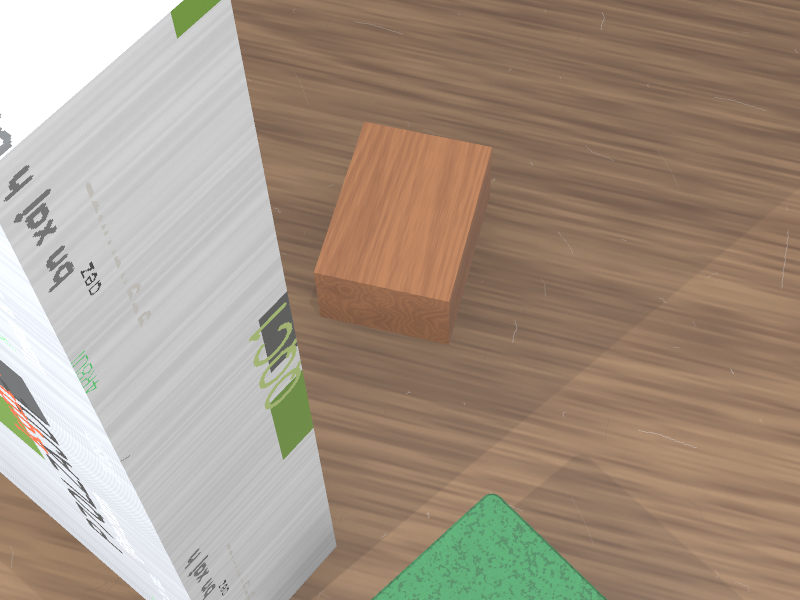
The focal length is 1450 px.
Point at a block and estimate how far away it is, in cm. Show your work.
Pixel: (404, 232)
Edges: (375, 328), (428, 135)
Size in the image = √((428 − 375)² + (328 − 135)²) = 200 px
Real size ≈ 7.5 cm
Distance = focal length × real size ÷ size in the image = 1450 × 7.5 ÷ 200 = 54.4 cm
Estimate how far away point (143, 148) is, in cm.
25.8
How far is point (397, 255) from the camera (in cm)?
52.0
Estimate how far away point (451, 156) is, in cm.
54.0
